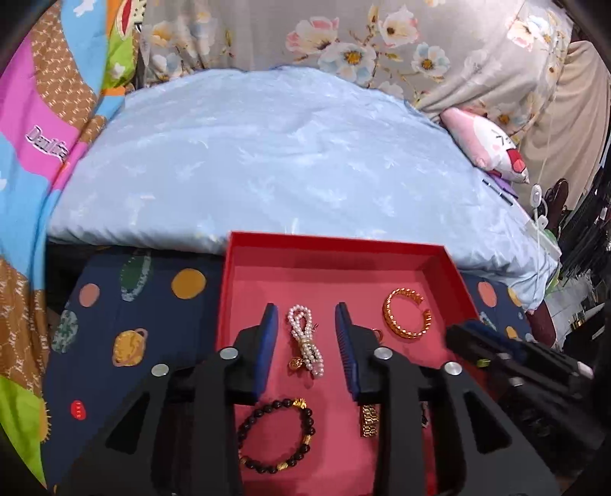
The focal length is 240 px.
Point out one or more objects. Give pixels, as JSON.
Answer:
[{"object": "white pearl strand", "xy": [306, 343]}]

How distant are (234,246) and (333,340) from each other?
12.4cm

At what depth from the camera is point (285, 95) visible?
1.937ft

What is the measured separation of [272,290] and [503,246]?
16.56 inches

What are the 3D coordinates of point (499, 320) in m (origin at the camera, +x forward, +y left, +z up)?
(0.252, -0.292, -0.109)

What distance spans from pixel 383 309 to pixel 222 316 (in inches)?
6.33

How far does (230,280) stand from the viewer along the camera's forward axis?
200 millimetres

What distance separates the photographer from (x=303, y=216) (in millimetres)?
250

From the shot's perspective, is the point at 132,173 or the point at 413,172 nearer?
the point at 132,173

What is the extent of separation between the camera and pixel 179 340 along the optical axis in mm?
171

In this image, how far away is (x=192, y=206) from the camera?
22.5 centimetres

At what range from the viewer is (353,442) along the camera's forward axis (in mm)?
139

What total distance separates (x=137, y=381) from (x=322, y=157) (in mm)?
372

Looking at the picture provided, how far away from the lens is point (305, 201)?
0.879ft

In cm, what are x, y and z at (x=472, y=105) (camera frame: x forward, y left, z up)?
(69.0, -73.0, 62.3)

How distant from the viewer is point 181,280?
0.688ft

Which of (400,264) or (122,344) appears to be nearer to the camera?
(122,344)

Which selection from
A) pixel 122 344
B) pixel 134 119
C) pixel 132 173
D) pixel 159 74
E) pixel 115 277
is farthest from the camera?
pixel 159 74
